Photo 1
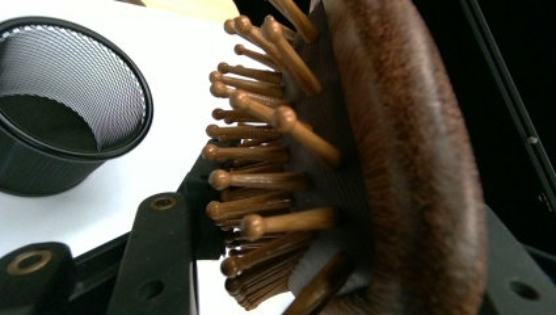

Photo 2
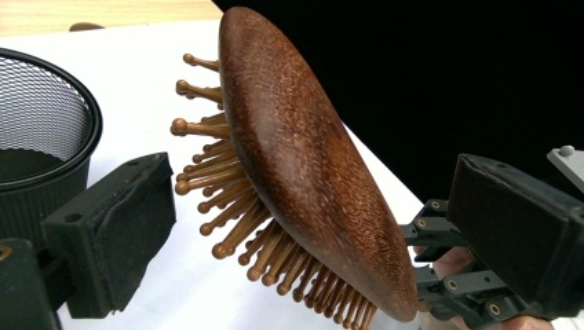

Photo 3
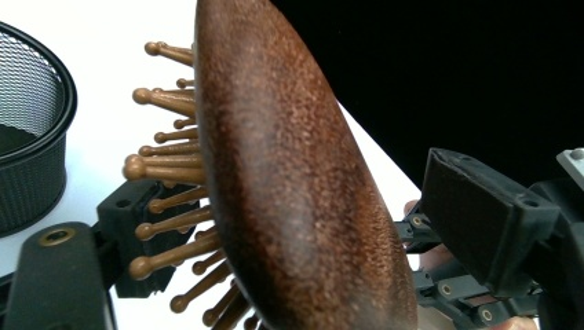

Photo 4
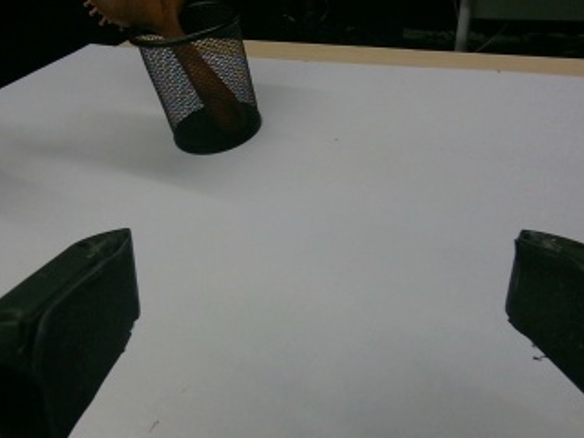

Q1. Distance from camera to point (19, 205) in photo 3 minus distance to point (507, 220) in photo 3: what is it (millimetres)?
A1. ~92 mm

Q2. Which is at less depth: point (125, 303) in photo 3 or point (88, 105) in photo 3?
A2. Point (125, 303) in photo 3

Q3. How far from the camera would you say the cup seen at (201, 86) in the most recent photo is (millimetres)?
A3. ~301 mm

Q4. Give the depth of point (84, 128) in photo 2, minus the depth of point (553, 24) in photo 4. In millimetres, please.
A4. -1503 mm

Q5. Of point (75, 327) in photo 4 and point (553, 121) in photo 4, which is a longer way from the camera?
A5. Point (553, 121) in photo 4

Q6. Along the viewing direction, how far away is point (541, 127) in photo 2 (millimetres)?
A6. ~826 mm

